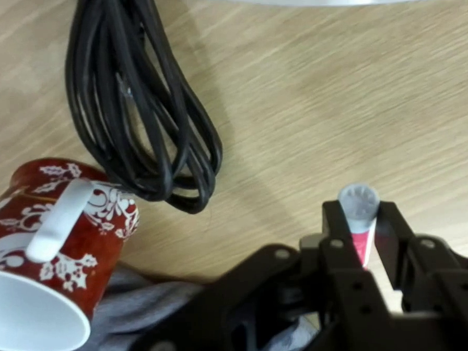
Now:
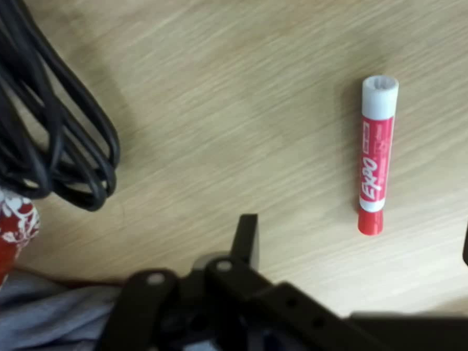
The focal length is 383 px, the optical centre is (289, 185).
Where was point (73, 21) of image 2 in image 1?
[196, 51]
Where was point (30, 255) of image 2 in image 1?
[126, 250]
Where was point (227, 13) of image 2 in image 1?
[326, 44]
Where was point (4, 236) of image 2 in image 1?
[116, 232]
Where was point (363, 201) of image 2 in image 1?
moved
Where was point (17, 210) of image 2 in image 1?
[125, 209]
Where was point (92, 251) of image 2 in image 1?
[178, 249]
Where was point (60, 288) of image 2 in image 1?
[147, 281]
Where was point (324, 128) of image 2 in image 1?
[401, 145]
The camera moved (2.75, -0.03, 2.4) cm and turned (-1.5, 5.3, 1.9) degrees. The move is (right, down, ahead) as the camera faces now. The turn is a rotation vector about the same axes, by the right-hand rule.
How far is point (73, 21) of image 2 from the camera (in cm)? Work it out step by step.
In image 1: (196, 51)
Lens distortion: small
With the camera's turn undone = (196, 51) rotated by (1.5, -5.3, -1.9) degrees = (152, 40)
Parallax in x = 152 - 73 = 79 px
Pixels from centre = 152 - 289 = -137 px
Depth = (focal length * move right - pixels from centre * move ahead) / parallax = (383 * 2.75 - (-137) * 2.4) / 79 = (1053.25 - (-328.8)) / 79 = 1382.05 / 79 = 17.5 cm
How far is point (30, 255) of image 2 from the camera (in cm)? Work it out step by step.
In image 1: (126, 250)
Lens distortion: small
With the camera's turn undone = (126, 250) rotated by (1.5, -5.3, -1.9) degrees = (85, 249)
Parallax in x = 85 - 30 = 55 px
Pixels from centre = 85 - 289 = -204 px
Depth = (focal length * move right - pixels from centre * move ahead) / parallax = (383 * 2.75 - (-204) * 2.4) / 55 = (1053.25 - (-489.6)) / 55 = 1542.85 / 55 = 28.1 cm
